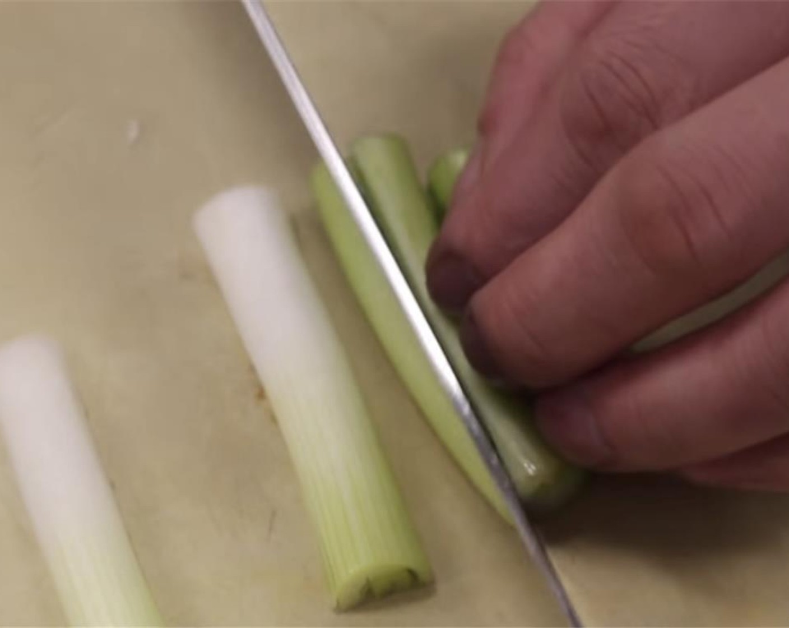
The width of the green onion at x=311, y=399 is 1.2 centimetres.
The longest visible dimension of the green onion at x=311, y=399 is 6.3 centimetres.
